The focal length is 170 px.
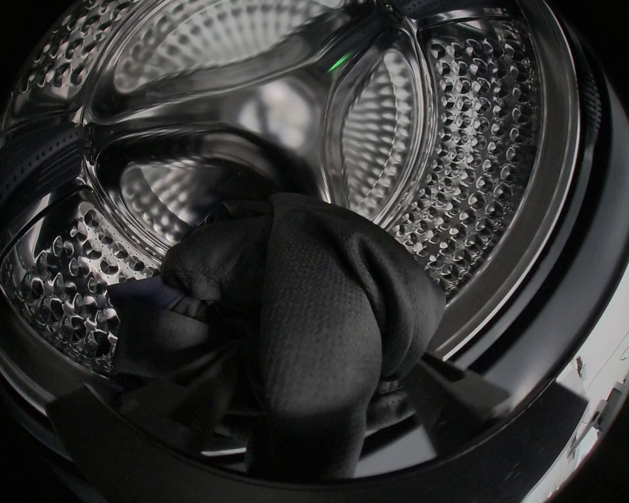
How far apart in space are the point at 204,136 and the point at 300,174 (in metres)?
0.11

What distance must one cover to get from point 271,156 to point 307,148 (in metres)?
0.04

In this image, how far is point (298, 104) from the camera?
0.14 metres

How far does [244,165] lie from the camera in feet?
0.53

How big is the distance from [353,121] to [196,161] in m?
0.19

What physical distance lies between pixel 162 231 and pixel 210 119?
0.518ft

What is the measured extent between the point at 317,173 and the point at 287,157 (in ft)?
0.13

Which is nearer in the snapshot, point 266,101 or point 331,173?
point 266,101

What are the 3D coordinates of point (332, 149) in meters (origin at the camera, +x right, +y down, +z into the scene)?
(0.021, -0.120, 0.183)

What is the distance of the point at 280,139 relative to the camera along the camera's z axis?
15.5cm

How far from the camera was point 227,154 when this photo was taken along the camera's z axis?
0.498 ft

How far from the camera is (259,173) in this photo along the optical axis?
0.557 feet

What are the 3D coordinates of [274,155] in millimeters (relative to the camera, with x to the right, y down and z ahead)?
(-43, -102, 163)

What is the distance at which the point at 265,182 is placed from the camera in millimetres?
176

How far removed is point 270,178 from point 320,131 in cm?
7.7

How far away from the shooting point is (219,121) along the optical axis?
0.415 ft

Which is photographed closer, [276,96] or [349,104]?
[276,96]

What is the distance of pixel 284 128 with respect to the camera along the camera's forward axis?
0.15m

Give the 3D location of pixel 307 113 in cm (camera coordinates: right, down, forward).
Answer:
(-0.7, -14.2, 14.6)

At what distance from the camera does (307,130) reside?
0.16 metres

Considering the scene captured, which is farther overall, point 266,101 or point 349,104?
point 349,104
